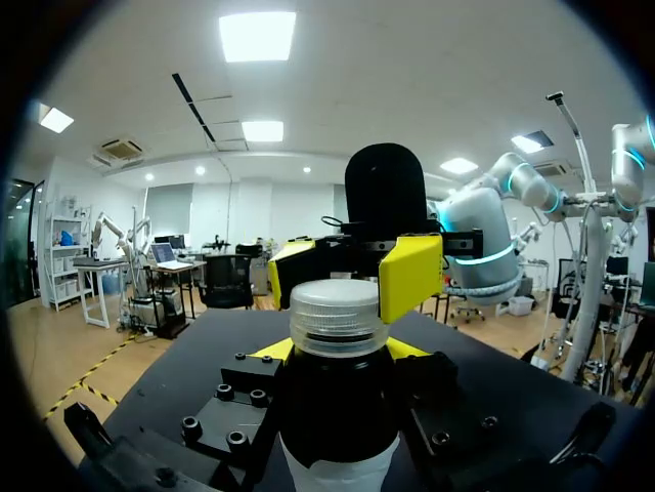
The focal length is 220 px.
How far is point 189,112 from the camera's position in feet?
5.357

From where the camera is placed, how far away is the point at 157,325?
168.8cm

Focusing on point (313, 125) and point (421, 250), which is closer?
point (421, 250)

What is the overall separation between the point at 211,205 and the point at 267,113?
2.864m

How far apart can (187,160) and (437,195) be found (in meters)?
5.268

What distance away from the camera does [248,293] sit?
1968mm

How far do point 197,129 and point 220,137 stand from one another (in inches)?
15.90

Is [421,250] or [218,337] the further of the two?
[218,337]

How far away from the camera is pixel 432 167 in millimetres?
3603

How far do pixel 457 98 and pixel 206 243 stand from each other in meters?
4.524

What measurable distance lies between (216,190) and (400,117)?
3898mm

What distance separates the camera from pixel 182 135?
209.8cm

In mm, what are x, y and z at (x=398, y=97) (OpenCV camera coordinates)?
(650, -1597, 1735)

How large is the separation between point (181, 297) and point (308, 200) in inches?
125.79

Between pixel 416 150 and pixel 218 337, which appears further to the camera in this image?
pixel 416 150

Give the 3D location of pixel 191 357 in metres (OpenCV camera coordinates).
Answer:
(-0.283, 0.204, 0.325)

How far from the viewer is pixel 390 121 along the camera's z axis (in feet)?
7.329

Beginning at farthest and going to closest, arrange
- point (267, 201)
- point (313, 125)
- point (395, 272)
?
point (267, 201), point (313, 125), point (395, 272)

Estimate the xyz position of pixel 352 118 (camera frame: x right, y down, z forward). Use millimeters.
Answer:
(207, -1613, 2222)

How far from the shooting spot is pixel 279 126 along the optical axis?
2289 mm

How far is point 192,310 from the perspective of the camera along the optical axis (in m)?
2.246

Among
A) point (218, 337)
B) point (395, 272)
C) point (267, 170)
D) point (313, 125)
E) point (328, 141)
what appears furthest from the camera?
point (267, 170)

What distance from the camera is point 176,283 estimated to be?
11.429 ft
